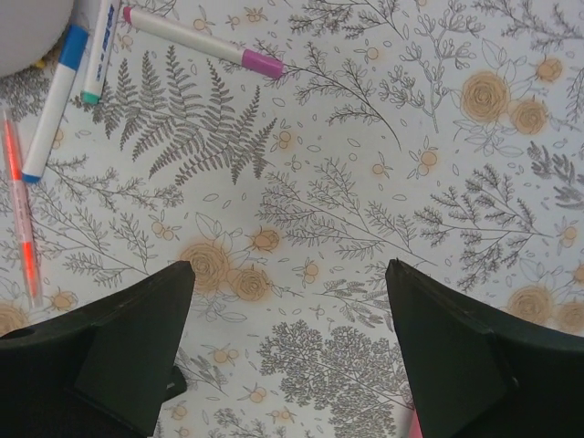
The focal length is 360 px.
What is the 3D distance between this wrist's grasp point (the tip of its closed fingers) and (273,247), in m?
0.14

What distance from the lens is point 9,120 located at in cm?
26.7

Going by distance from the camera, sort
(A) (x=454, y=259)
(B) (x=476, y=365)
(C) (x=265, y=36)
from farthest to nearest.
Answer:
1. (A) (x=454, y=259)
2. (C) (x=265, y=36)
3. (B) (x=476, y=365)

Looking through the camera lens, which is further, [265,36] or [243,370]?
[243,370]

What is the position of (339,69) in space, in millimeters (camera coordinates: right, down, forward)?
(37, -119, 277)

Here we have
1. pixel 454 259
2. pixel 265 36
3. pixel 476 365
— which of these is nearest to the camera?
pixel 476 365

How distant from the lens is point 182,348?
298mm

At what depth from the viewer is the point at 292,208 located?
11.34 inches

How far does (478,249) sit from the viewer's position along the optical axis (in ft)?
0.97

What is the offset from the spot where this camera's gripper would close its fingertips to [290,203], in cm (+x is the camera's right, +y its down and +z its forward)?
(0.0, -3.5, 13.8)

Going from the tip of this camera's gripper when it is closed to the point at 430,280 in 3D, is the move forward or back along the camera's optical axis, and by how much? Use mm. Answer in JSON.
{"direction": "back", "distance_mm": 31}

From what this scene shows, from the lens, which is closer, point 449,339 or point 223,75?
point 449,339

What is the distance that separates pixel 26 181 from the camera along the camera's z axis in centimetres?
27.0

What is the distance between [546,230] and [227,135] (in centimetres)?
27.4

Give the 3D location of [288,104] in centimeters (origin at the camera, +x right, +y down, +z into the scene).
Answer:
(-0.3, -9.2, 27.9)

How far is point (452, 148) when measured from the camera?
287 millimetres

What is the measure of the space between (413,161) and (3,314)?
0.36 m

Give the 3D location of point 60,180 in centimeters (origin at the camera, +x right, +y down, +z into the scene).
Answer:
(-18.2, -3.4, 27.9)

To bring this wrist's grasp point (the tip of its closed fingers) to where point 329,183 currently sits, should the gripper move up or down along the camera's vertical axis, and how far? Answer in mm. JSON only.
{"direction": "up", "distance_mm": 50}

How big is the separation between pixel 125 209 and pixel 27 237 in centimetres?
7.8

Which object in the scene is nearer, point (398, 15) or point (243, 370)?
point (398, 15)

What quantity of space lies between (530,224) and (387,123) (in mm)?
148

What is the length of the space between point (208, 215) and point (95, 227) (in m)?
0.09

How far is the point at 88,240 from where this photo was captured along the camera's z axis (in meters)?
0.28

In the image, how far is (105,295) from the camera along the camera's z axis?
29.1 cm

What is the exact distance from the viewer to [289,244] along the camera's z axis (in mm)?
291

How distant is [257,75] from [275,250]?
0.14m
